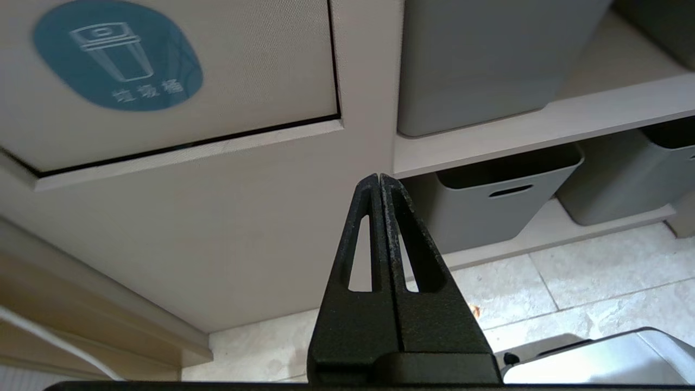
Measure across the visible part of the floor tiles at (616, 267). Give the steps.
Actual size: about 14.1 cm
Endpoints: (609, 235), (623, 294)
Size in pixels = sqrt((623 - 609)^2 + (294 - 235)^2) = 61 px
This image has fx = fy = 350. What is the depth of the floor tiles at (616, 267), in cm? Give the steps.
Distance = focal length * actual size / size in pixels = 350 * 14.1 / 61 = 80.9 cm
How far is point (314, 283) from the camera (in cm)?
65.7
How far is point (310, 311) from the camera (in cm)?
78.4
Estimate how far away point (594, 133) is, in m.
0.48
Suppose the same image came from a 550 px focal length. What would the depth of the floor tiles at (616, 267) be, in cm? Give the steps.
Distance = focal length * actual size / size in pixels = 550 * 14.1 / 61 = 127.1 cm
